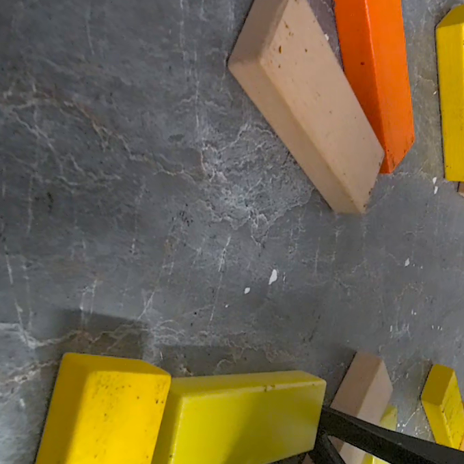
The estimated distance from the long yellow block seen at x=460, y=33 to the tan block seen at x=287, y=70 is 16.3 centimeters.
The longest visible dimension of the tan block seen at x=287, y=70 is 8.8 centimeters.
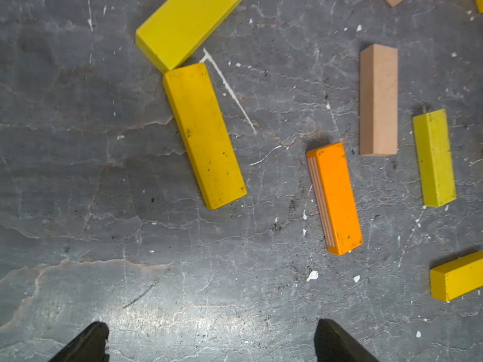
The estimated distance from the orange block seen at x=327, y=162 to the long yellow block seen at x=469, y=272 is 21.9 centimeters.
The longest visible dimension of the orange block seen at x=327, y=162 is 8.7 centimeters.
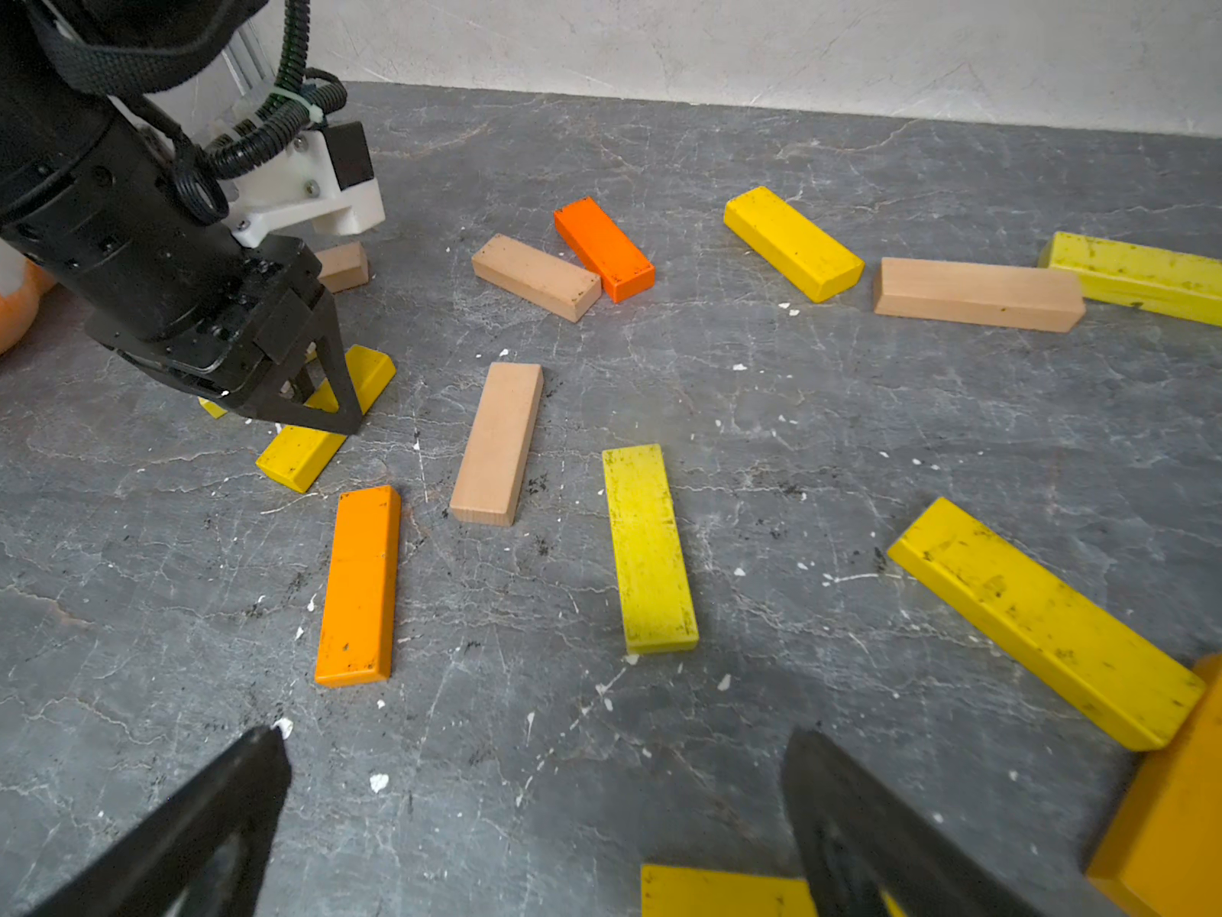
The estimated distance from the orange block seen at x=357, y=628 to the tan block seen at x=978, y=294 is 34.9 centimeters.
